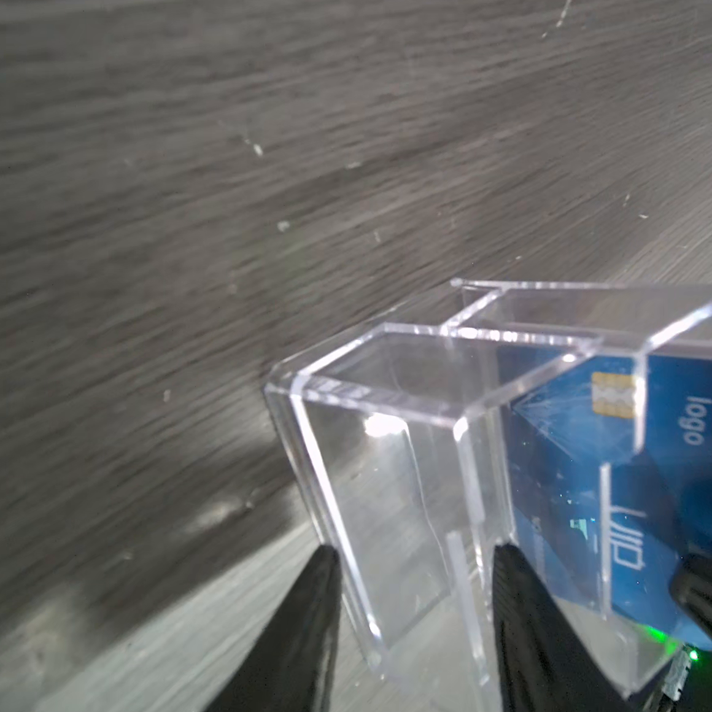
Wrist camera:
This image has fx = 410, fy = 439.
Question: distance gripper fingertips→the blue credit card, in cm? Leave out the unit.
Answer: 6.2

